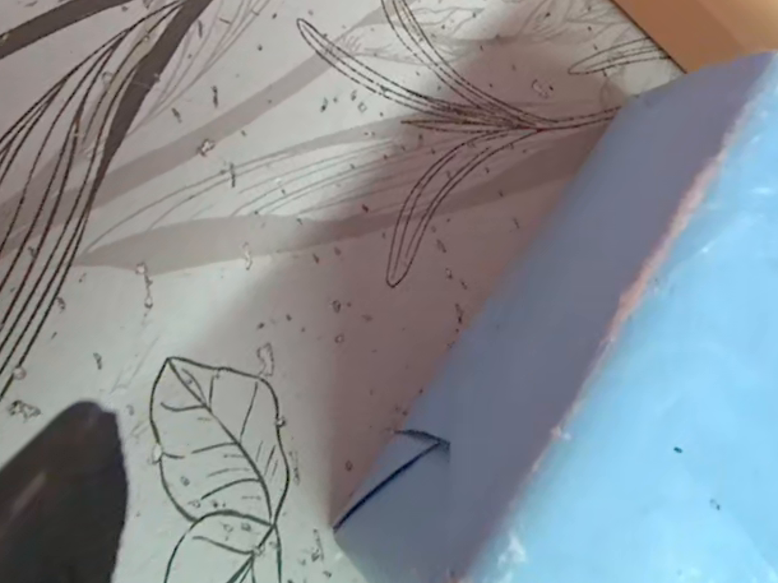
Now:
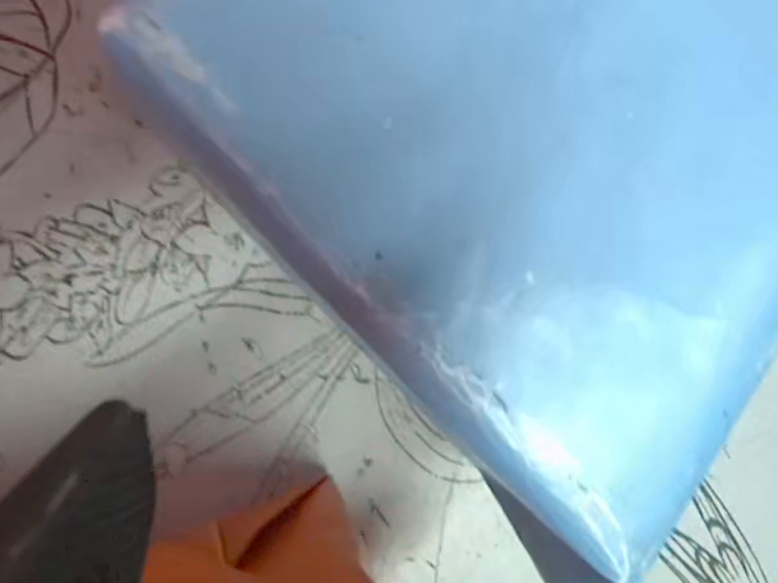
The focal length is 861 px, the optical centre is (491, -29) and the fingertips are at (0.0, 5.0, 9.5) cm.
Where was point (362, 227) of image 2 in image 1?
out of view
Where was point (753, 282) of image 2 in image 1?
out of view
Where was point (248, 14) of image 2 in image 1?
[585, 568]
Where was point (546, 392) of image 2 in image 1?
out of view
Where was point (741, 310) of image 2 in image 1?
out of view
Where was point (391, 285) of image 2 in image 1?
out of view
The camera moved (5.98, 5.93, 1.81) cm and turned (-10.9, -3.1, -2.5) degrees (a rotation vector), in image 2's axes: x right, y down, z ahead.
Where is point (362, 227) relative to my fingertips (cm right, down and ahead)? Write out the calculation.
Same point in image 1: out of view, so can't triangulate
Estimated depth ≈ 14.2 cm
Right of the camera ≈ -2.1 cm
Down from the camera ≈ 4.0 cm
From the fingertips = (right, down, depth) − fingertips = (-2.1, 4.0, 14.2) − (0.0, 5.0, 9.5) = (-2.1, -1.0, 4.7) cm
Between the fingers? no
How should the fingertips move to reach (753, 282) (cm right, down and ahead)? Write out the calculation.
Same point in image 1: out of view, so can't triangulate
Estimated depth ≈ 16.3 cm
Right of the camera ≈ 5.0 cm
Down from the camera ≈ 5.5 cm
From the fingertips = (right, down, depth) − fingertips = (5.0, 5.5, 16.3) − (0.0, 5.0, 9.5) = (5.0, 0.5, 6.8) cm
Between the fingers? no
